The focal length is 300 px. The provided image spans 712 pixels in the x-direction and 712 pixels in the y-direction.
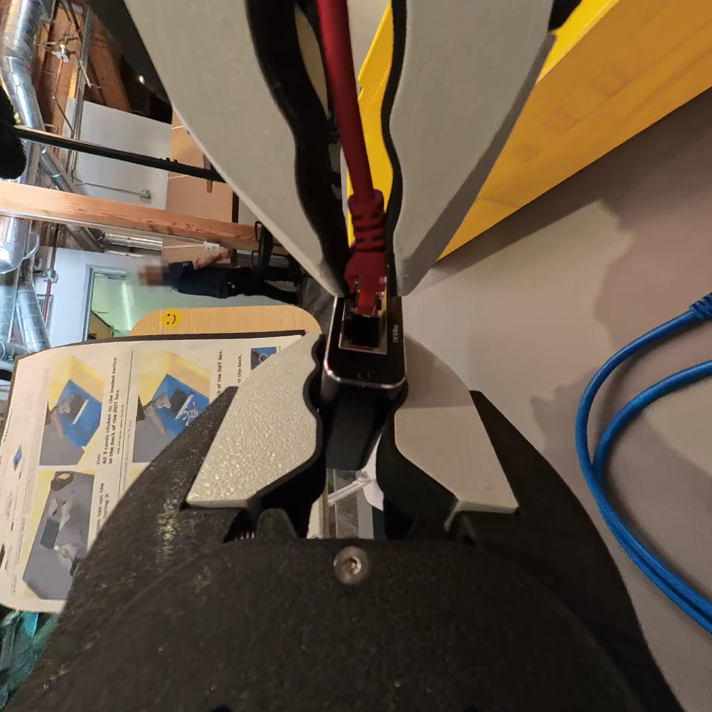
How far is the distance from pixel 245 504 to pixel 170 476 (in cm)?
2.0

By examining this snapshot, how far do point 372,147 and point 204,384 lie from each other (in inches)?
14.07

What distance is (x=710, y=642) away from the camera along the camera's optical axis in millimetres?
153

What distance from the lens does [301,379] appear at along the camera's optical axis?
0.097 metres

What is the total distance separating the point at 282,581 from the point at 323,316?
10.442 ft

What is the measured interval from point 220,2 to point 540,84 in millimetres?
162

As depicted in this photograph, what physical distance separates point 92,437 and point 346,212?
602 mm

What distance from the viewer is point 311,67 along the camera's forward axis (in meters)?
0.073

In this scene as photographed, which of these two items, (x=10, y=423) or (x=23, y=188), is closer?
(x=10, y=423)

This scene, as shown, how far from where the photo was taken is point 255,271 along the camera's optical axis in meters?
3.069

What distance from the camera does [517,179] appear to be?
0.215m

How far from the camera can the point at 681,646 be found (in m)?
0.162

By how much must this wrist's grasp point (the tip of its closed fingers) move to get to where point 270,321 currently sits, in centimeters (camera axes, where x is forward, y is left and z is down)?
(22.8, 10.5, -3.5)

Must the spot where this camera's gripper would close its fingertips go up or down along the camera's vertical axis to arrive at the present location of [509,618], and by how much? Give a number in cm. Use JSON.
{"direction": "down", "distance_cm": 4.7}

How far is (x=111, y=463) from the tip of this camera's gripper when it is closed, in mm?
351

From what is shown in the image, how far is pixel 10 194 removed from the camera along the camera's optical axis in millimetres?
2174

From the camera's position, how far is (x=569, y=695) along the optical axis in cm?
3.8

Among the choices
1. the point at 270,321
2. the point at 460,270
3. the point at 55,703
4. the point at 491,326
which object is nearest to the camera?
the point at 55,703

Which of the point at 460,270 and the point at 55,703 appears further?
the point at 460,270

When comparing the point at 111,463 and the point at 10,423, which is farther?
the point at 10,423

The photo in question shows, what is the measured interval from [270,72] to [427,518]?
8.6 centimetres

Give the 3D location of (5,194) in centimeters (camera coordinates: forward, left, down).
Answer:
(215.9, 253.7, -117.0)

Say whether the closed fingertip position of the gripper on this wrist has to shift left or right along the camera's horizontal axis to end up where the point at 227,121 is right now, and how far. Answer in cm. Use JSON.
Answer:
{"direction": "left", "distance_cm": 2.3}

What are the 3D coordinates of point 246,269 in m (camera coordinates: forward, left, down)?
(3.072, 1.127, -0.887)

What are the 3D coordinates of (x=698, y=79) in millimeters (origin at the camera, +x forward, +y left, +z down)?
(151, -172, -139)

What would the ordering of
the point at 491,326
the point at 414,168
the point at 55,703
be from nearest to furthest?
the point at 55,703, the point at 414,168, the point at 491,326

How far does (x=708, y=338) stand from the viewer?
15.7 cm
